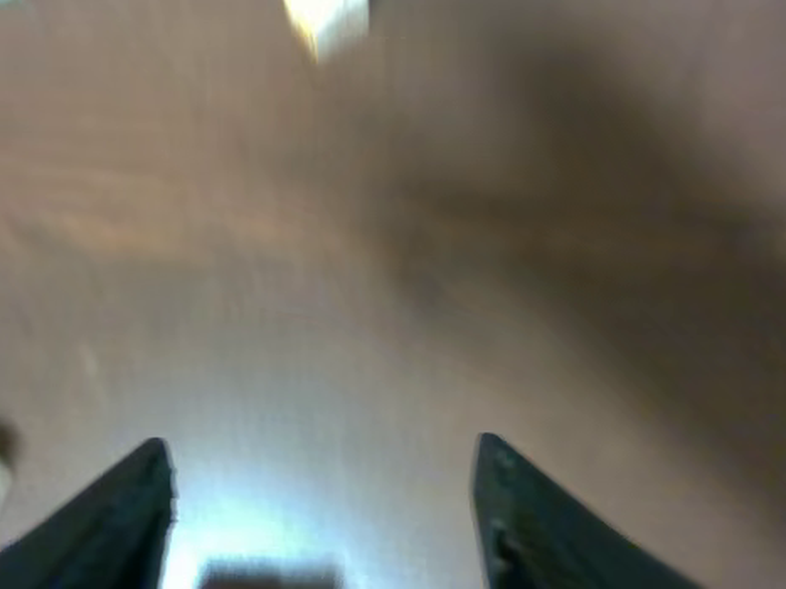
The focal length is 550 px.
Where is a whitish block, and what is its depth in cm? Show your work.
Location: (342, 19)
Edges: (292, 21), (367, 21)
Span in the image = 367 - 292 = 75 px
Real span ≈ 3.7 cm
Depth = focal length * real span / span in the image = 550 * 3.7 / 75 = 27.1 cm
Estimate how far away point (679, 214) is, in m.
0.24
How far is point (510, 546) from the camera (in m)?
0.07
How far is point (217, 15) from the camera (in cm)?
27.9
